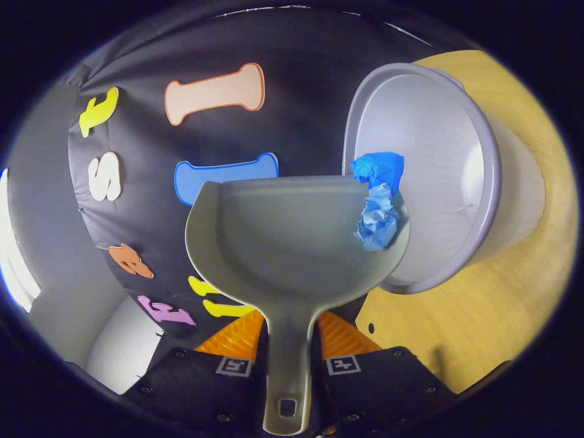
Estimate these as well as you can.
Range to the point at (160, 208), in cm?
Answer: 54.9 cm.
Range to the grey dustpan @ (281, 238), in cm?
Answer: 16.8 cm.
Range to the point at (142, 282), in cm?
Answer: 66.8 cm.
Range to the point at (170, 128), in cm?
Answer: 44.5 cm.
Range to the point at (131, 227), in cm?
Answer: 55.9 cm.
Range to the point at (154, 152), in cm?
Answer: 46.8 cm.
